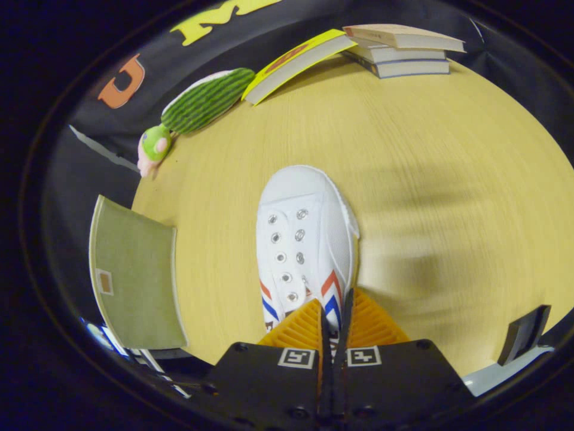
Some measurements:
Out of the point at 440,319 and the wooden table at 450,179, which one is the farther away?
the wooden table at 450,179

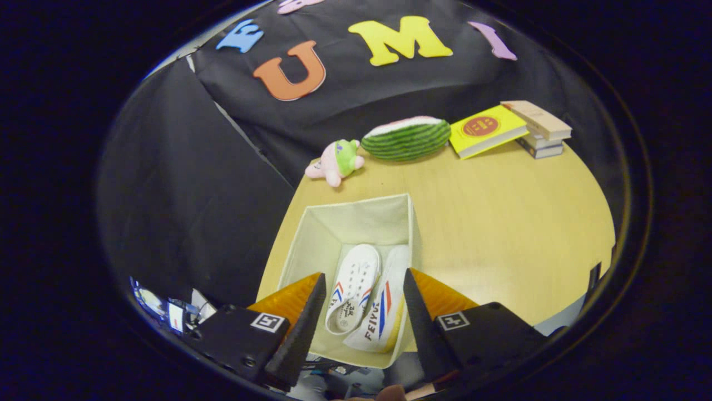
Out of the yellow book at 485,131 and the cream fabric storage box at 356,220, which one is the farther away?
the yellow book

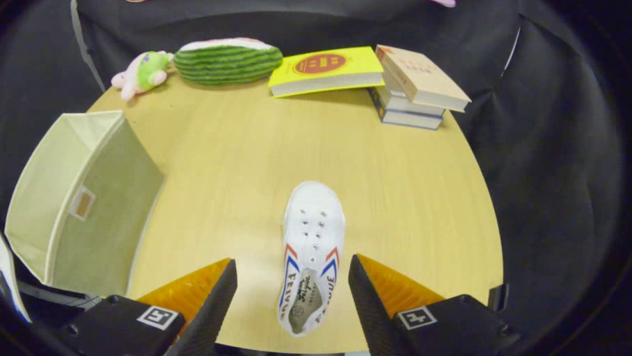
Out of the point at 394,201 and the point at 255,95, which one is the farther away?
the point at 255,95

